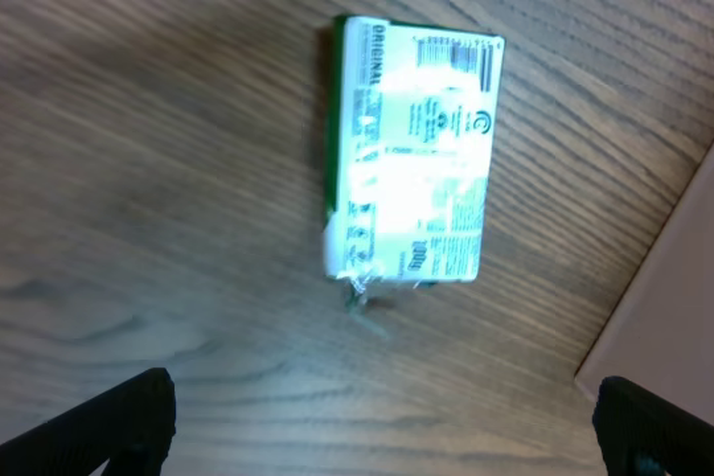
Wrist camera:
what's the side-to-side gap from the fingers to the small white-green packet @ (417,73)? Right by 10 millimeters
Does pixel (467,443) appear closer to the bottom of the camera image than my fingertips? Yes
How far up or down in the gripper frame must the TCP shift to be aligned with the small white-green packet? Up by 60 millimeters
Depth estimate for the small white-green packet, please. 133 millimeters
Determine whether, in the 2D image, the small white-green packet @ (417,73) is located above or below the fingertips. Above
